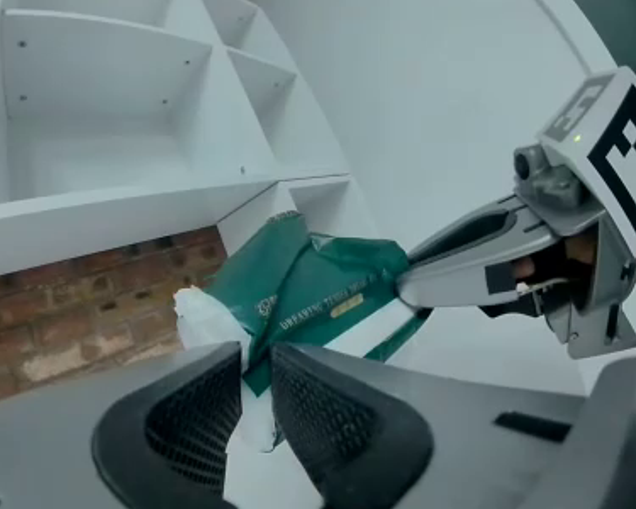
Operator: What's the z-distance of pixel (479, 67) from the camera? No need to be exact.
Robot: around 63 cm
Operator: Is the distance from the camera to pixel (151, 19) smaller than the distance from the camera to pixel (353, 416)? Answer yes or no.
Robot: no
Operator: Guess how far pixel (204, 206) is from the lens. No need to be exact.
Robot: around 39 cm
